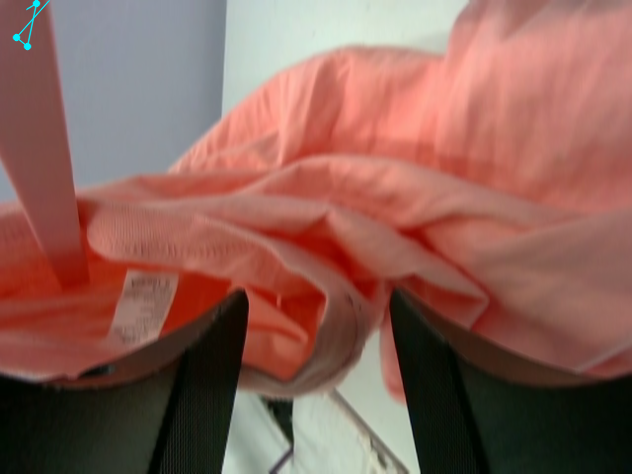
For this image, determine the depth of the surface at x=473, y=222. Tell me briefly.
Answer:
14.6 cm from the camera.
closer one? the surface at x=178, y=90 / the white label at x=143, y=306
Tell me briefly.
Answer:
Should be the white label at x=143, y=306.
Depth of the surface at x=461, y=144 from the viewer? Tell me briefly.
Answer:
Depth: 15.2 cm.
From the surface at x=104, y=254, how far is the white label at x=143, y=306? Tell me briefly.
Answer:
About 2.5 cm.
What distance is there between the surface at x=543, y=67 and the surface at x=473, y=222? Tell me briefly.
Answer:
Estimated: 5.7 cm.
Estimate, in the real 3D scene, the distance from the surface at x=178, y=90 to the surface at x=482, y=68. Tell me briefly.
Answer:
Estimated: 59.3 cm.
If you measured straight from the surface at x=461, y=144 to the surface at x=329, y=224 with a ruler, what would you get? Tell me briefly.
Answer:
Roughly 6.1 cm in a straight line.
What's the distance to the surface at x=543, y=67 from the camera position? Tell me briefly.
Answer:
Roughly 13.1 cm.
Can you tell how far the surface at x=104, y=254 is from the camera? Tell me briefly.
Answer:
14.8 cm or so.
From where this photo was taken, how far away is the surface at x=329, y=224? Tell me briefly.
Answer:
Estimated at 15.2 cm.
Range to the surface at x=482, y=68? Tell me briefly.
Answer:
14.3 cm or so.
